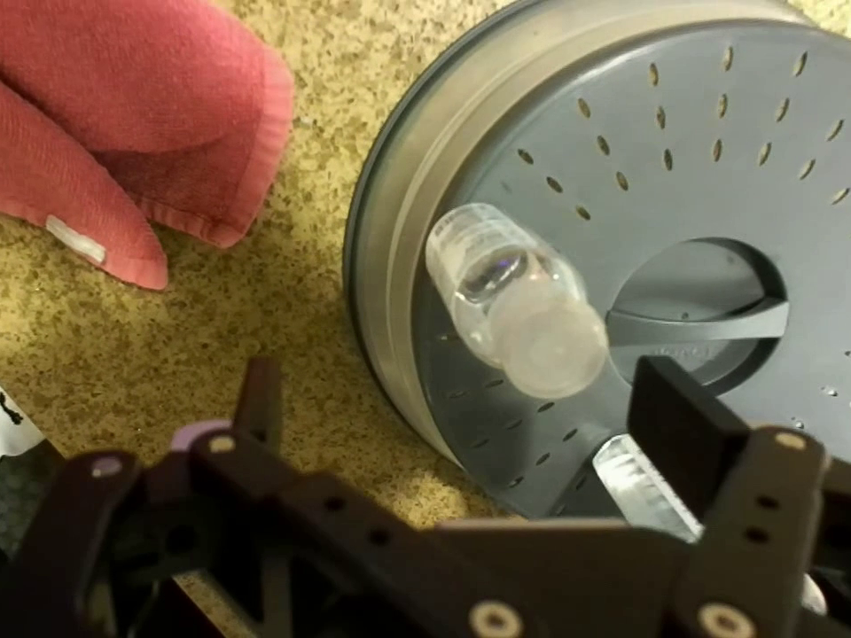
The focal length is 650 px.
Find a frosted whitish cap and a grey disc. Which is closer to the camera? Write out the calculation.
Frosted whitish cap: at (545, 326), depth ≈ 14.5 cm
Grey disc: at (683, 136), depth ≈ 22.2 cm
Depths: 14.5 < 22.2
Closer to the camera: frosted whitish cap
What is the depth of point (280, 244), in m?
0.321
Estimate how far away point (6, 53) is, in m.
0.229
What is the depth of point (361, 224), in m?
0.303
